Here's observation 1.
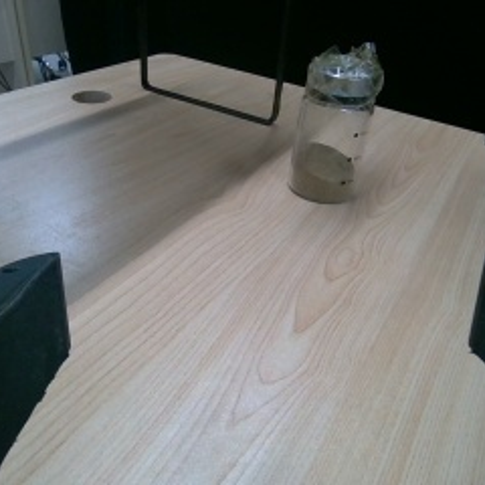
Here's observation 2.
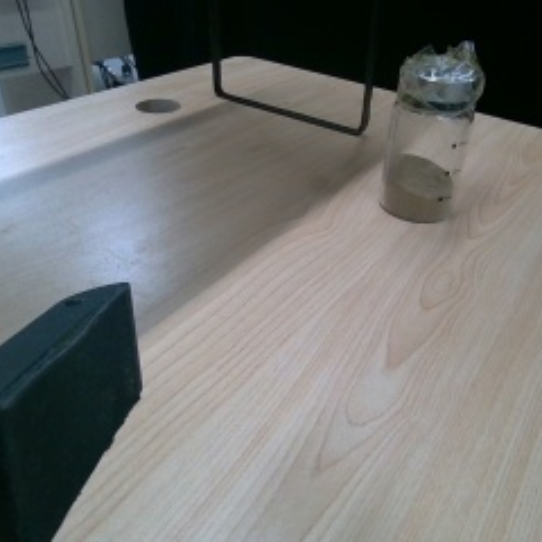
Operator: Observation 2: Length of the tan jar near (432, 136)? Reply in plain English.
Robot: Around 16.4 cm long.
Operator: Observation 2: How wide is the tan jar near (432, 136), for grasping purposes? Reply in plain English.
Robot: About 7.5 cm.
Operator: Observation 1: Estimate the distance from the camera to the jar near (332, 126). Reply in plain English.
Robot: The jar near (332, 126) sits about 45.8 cm away.
